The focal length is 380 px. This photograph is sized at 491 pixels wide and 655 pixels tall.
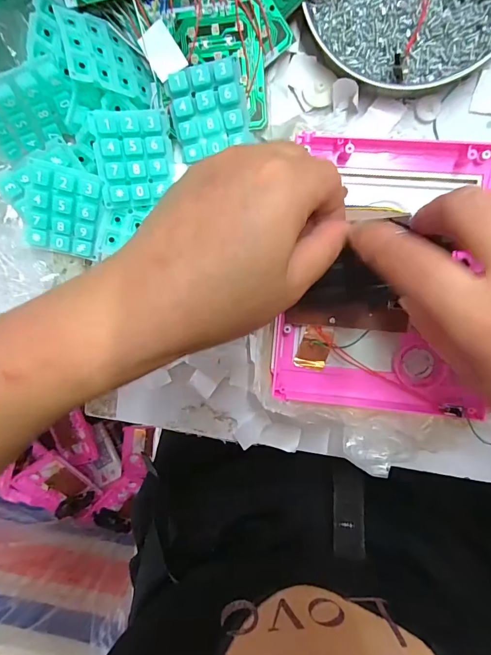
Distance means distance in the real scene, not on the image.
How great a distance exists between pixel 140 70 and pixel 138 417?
249 millimetres

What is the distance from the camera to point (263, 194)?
0.15 metres

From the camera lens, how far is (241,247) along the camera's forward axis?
145mm

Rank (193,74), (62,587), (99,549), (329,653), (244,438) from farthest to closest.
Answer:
1. (99,549)
2. (62,587)
3. (244,438)
4. (193,74)
5. (329,653)

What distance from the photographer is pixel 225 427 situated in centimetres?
29.8

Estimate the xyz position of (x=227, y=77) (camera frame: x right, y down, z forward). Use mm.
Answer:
(-11, -155, 235)

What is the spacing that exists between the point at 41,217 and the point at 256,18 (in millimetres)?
185

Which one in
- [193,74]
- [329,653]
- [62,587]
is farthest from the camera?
[62,587]

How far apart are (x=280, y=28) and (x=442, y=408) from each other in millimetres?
256

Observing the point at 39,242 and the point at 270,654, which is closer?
the point at 270,654

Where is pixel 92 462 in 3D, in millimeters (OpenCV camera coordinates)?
(-359, 316, 899)

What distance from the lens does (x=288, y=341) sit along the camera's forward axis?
255 mm

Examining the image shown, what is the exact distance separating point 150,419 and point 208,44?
26.5 cm

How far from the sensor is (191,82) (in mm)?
237

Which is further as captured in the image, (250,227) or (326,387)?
(326,387)

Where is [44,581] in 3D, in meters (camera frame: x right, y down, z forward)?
(-0.418, 0.527, 0.799)

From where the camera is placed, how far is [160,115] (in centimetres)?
24.9

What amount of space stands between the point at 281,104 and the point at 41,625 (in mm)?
927

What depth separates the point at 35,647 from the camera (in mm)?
693

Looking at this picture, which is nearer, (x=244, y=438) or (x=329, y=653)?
(x=329, y=653)

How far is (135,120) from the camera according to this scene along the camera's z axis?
9.56 inches

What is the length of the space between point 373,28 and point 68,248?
0.807ft

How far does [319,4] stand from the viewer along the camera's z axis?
0.772ft
